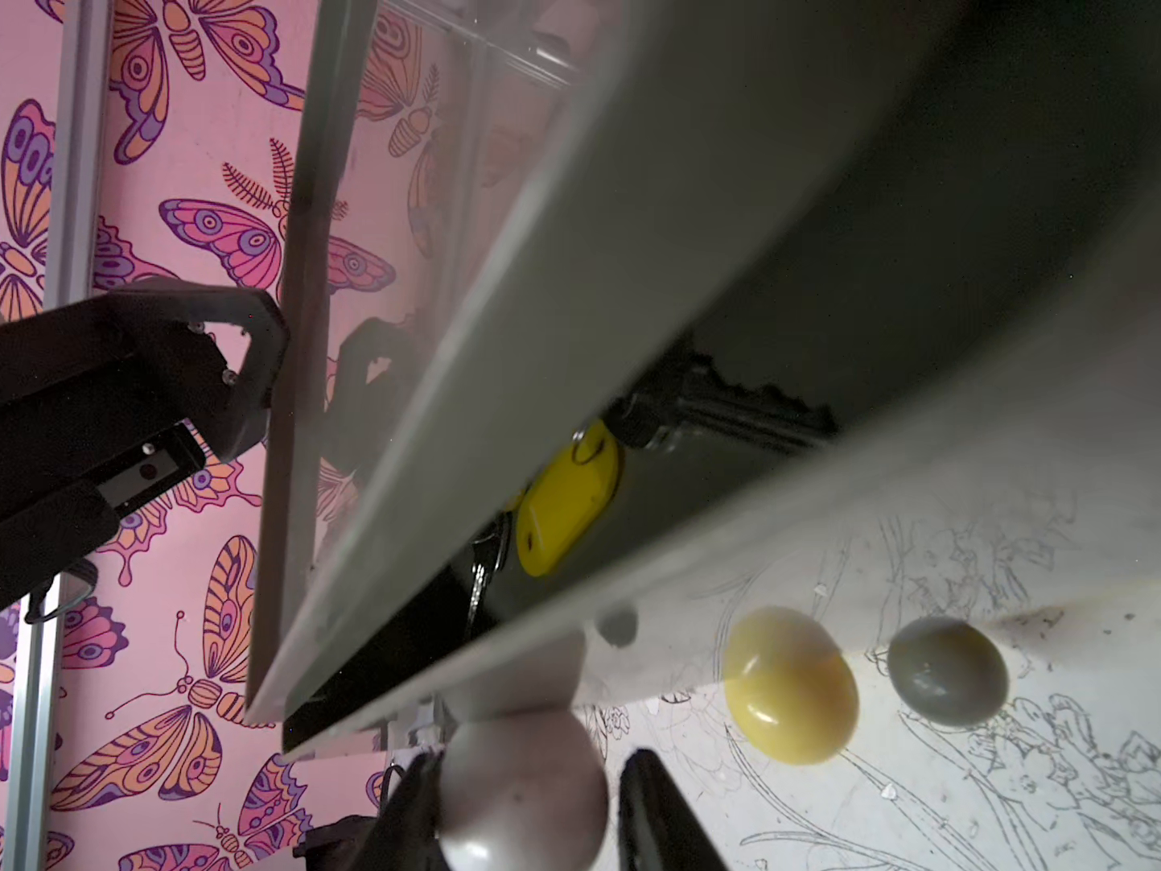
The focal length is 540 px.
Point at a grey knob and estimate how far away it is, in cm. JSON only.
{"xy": [946, 670], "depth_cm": 15.6}
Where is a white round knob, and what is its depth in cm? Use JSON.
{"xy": [524, 802], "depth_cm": 7.7}
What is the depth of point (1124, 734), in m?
0.15
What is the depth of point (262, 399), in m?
0.19
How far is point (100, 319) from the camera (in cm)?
17.5
